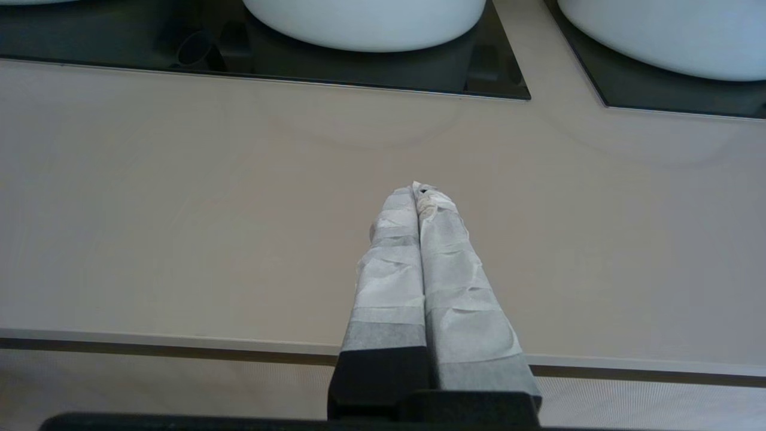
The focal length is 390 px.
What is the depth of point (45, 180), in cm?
29.2
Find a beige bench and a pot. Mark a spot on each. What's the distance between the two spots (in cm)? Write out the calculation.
Beige bench: pixel (179, 197), depth ≈ 29.1 cm
Pot: pixel (365, 21), depth ≈ 39.0 cm
Difference in the image plane ≈ 22.9 cm
Depth difference = 39.0 − 29.1 = 9.9 cm
Distance = √(difference in the image plane² + depth difference²) = √(22.9² + 9.9²) = 24.9 cm
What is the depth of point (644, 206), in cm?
31.8
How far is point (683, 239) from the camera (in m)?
0.30
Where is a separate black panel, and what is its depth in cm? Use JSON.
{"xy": [676, 99], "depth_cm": 41.5}
